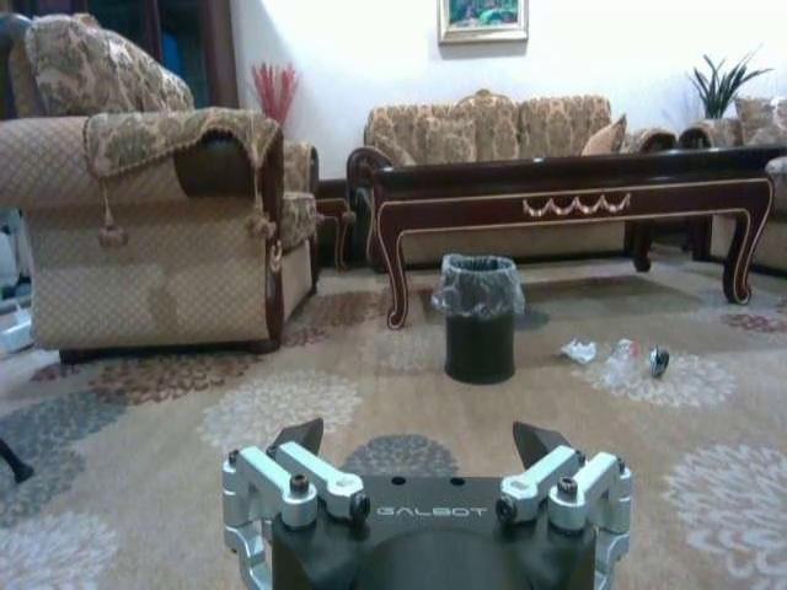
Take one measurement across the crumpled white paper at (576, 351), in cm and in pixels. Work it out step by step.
Real size ≈ 11.2 cm
Edges: (560, 350), (596, 353)
Size in pixels = √((596 − 560)² + (353 − 350)²) = 36 px
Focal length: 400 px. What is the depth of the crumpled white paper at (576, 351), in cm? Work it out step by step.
Distance = focal length × real size / size in pixels = 400 × 11.2 / 36 = 124.4 cm
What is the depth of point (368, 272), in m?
2.772
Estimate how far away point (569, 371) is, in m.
1.221
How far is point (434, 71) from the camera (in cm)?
344.0
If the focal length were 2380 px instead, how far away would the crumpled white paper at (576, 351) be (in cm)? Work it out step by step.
Distance = focal length × real size / size in pixels = 2380 × 11.2 / 36 = 740.4 cm
